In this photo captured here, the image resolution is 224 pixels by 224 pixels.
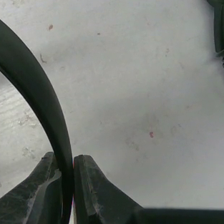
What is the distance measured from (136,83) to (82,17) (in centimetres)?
7.6

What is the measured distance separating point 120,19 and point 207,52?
84 millimetres

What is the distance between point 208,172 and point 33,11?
0.214 meters

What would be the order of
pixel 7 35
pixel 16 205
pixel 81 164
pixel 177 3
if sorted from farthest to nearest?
pixel 177 3 → pixel 81 164 → pixel 7 35 → pixel 16 205

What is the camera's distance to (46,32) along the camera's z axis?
0.887 feet

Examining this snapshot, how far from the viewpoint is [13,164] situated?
26.7 centimetres

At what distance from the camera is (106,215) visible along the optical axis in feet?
0.244

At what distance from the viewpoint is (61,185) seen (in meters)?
0.116

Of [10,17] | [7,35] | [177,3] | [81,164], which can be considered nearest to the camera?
[7,35]

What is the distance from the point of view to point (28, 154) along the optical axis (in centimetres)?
26.9

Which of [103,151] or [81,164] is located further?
[103,151]

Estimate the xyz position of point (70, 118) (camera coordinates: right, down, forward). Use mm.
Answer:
(-37, 6, 275)

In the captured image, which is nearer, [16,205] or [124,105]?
[16,205]

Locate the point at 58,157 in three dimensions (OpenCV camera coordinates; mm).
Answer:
(-20, 17, 114)

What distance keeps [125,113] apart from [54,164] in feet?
0.550

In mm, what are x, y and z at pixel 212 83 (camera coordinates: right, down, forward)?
(90, -26, 295)

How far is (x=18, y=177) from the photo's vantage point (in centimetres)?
26.8

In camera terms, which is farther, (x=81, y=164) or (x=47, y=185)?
(x=81, y=164)

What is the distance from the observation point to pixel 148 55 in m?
0.285

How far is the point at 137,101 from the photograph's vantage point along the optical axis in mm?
284

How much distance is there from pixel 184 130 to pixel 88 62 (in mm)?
106

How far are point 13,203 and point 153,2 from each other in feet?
0.809

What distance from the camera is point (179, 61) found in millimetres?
290
